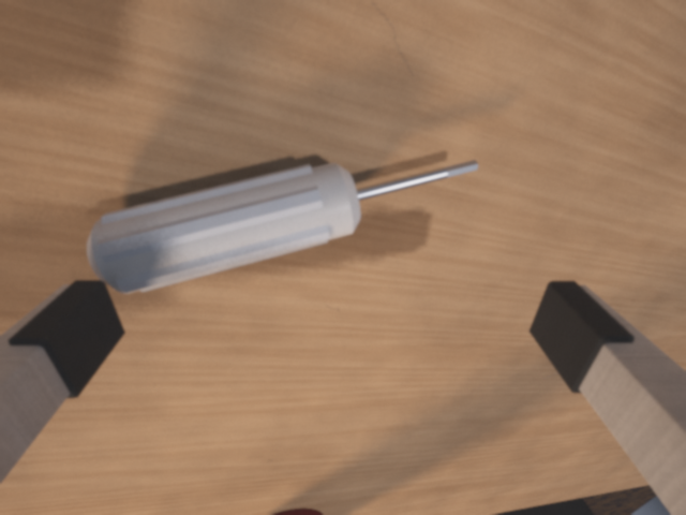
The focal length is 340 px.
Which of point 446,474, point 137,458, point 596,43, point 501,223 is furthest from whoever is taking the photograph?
point 446,474

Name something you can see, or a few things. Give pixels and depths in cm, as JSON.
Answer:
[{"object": "screwdriver", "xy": [235, 224], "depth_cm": 8.3}]

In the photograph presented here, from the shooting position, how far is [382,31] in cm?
8.7

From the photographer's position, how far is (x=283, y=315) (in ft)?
0.425

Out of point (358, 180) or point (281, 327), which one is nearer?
point (358, 180)

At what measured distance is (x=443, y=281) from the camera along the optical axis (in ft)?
0.461

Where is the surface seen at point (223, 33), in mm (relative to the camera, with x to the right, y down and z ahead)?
(-28, -52, 80)

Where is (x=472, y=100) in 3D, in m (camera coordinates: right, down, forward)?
(0.039, -0.047, 0.102)

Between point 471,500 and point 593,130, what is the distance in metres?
0.300

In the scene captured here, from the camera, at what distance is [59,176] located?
0.087m

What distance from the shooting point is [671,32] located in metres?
0.106

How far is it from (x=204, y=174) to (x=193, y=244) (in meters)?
0.023

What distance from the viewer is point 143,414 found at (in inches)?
5.50

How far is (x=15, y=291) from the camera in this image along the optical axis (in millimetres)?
100

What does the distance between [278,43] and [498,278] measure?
12.2 cm

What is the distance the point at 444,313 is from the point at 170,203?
0.382 feet

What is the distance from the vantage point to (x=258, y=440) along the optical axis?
168 mm

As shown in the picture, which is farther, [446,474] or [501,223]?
[446,474]
